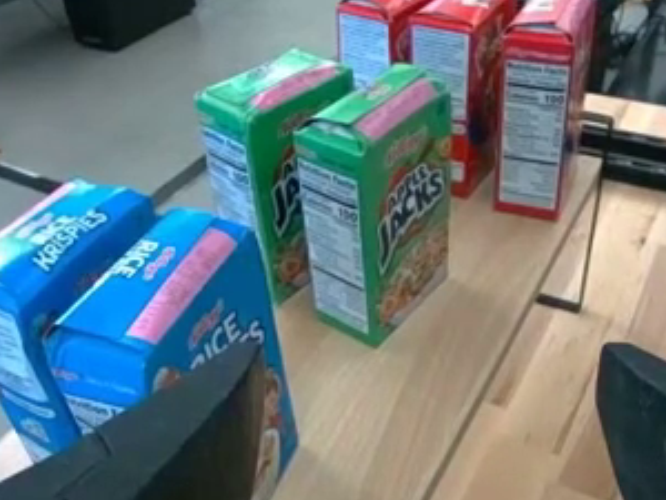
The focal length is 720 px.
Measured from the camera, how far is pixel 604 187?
2.414ft

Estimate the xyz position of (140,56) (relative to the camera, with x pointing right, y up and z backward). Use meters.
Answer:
(-0.891, 0.901, -3.410)

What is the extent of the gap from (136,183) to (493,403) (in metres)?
2.15

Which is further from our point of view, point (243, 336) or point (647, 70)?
point (647, 70)

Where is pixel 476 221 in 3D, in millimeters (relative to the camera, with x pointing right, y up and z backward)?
(93, 19, -460)

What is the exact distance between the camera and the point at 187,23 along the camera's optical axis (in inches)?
146.12

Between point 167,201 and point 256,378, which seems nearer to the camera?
point 256,378

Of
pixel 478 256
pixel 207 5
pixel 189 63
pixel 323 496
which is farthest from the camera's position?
pixel 207 5

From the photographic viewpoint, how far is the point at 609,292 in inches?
23.97

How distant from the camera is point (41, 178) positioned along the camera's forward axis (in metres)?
2.58

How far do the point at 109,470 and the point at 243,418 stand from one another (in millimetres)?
26

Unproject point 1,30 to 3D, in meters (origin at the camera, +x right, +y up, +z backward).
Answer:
(-1.705, 1.133, -3.793)

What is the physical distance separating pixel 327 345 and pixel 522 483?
0.19 m

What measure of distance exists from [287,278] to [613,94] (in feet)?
7.67

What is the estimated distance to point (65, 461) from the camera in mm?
69

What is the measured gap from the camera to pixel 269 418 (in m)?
0.30

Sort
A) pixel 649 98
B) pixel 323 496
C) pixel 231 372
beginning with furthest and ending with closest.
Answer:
pixel 649 98 > pixel 323 496 > pixel 231 372

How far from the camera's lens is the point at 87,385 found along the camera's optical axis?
229 millimetres

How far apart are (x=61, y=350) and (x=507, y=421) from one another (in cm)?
36.5

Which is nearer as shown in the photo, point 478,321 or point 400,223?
point 400,223

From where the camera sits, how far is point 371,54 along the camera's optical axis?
0.44 m

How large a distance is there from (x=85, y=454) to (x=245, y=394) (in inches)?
1.00

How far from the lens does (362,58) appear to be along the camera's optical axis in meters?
0.45
